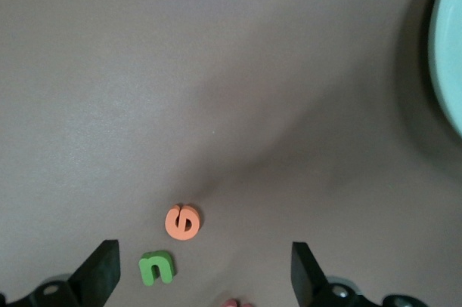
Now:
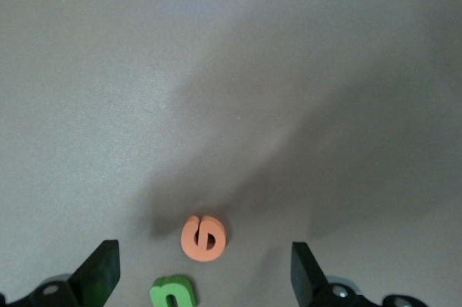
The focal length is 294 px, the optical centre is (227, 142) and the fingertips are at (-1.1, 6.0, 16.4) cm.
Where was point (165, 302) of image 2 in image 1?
[150, 271]
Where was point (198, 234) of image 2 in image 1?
[178, 219]
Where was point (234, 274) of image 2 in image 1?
[205, 251]
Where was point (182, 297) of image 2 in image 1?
[164, 267]
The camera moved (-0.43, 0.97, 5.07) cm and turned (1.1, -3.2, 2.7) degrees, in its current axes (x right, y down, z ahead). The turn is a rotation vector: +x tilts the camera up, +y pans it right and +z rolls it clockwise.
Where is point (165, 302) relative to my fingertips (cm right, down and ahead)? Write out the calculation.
In image 1: (150, 271)
Lens distortion: small
Corrected for the turn = (150, 271) rotated by (-1.1, 3.2, -2.7) degrees = (173, 279)
Shift in y = 279 - 302 = -23 px
Pixels from centre = 279 - 142 = 137 px
Depth = (focal length * move down - pixels from centre * move ahead) / shift = (294 * 0.97 - 137 * 5.07) / (-23) = (285.18 - 694.59) / (-23) = -409.41 / (-23) = 17.8 cm
Right of the camera: about -3.8 cm
Down from the camera: about 9.9 cm
Offset = (right, down, depth) - fingertips = (-3.8, 9.9, 17.8) - (-1.1, 6.0, 16.4) = (-2.7, 3.9, 1.4) cm
Between the fingers? no
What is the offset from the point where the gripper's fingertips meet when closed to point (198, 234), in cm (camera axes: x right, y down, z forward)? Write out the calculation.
In image 1: (178, 219)
Lens distortion: small
Corrected for the turn = (178, 219) rotated by (-1.1, 3.2, -2.7) degrees = (198, 226)
Shift in y = 226 - 234 = -8 px, too small to triangulate
Depth: about 17.5 cm
Right of the camera = (x - centre x) * depth / focal length = (198 - 227) * 17.5 / 294 = -1.7 cm
Down from the camera = (y - centre y) * depth / focal length = (234 - 142) * 17.5 / 294 = 5.5 cm
Offset = (right, down, depth) - fingertips = (-1.7, 5.5, 17.5) - (-1.1, 6.0, 16.4) = (-0.6, -0.5, 1.1) cm
Between the fingers? maybe
